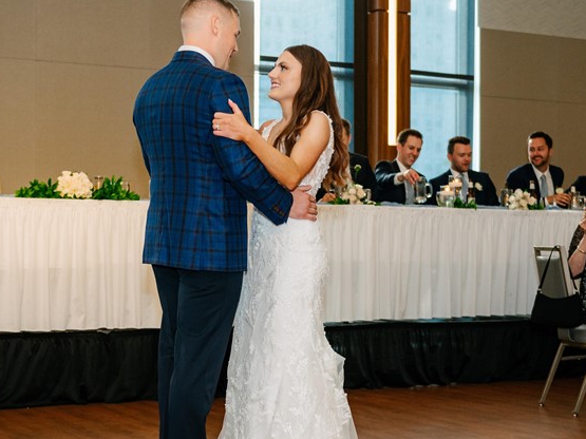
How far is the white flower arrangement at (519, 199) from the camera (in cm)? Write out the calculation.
Opposite edges: (505, 200), (537, 200)
Real size ≈ 20.8 cm
Apparent size = 537 − 505 = 32 px
Focal length ≈ 1060 px
Distance from the camera = focal length × real size / apparent size = 1060 × 20.8 / 32 = 689.0 cm
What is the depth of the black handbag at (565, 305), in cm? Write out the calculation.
Opposite edges: (552, 250), (553, 328)
Real size ≈ 41.2 cm
Apparent size = √((553 − 552)² + (328 − 250)²) = 78 px
Distance from the camera = focal length × real size / apparent size = 1060 × 41.2 / 78 = 559.9 cm
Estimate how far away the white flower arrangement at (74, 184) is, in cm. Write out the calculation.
Opposite edges: (56, 184), (93, 184)
Real size ≈ 19.7 cm
Apparent size = 93 − 56 = 37 px
Distance from the camera = focal length × real size / apparent size = 1060 × 19.7 / 37 = 564.4 cm
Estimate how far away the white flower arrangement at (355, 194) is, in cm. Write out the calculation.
Opposite edges: (336, 193), (371, 193)
Real size ≈ 21.4 cm
Apparent size = 371 − 336 = 35 px
Distance from the camera = focal length × real size / apparent size = 1060 × 21.4 / 35 = 648.1 cm
